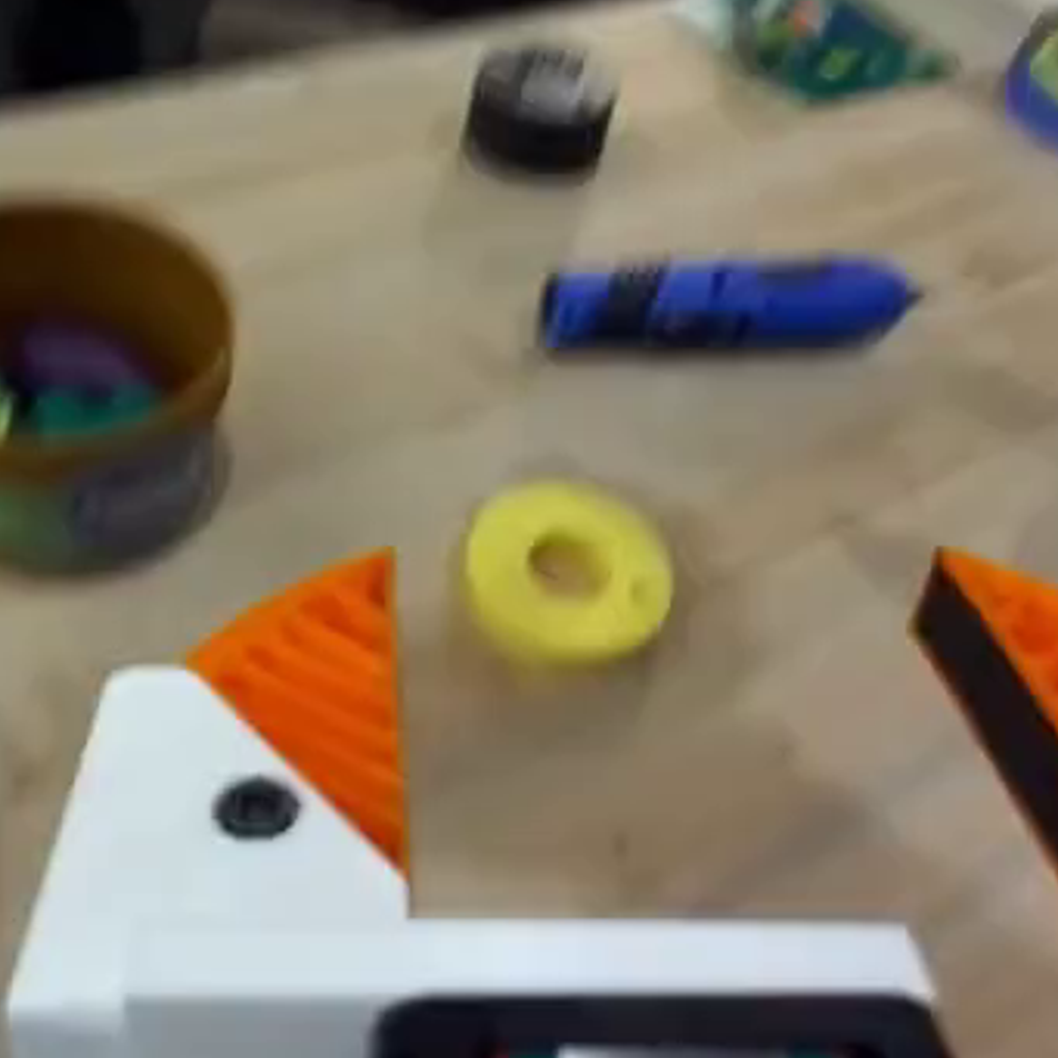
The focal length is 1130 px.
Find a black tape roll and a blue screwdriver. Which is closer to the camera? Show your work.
Black tape roll: at (544, 94), depth ≈ 68.4 cm
Blue screwdriver: at (826, 302), depth ≈ 58.1 cm
Depths: 58.1 < 68.4
Closer to the camera: blue screwdriver
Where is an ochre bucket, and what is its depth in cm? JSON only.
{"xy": [76, 504], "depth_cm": 40.0}
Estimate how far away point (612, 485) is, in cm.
53.0
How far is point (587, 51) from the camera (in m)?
0.819
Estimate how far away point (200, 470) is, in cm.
43.6
